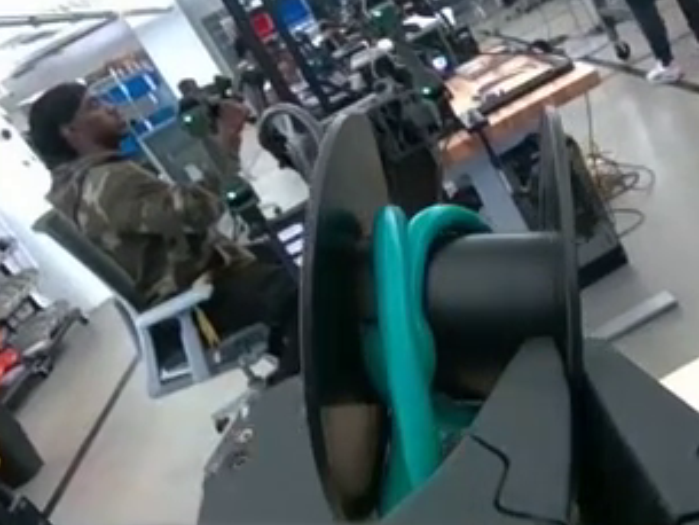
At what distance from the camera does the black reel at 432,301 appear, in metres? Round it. 0.12m.
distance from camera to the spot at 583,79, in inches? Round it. 75in.
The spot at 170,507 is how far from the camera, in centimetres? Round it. 271cm.
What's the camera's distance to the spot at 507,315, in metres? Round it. 0.11m.
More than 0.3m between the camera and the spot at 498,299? No.
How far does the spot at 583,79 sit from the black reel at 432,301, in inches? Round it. 77in.
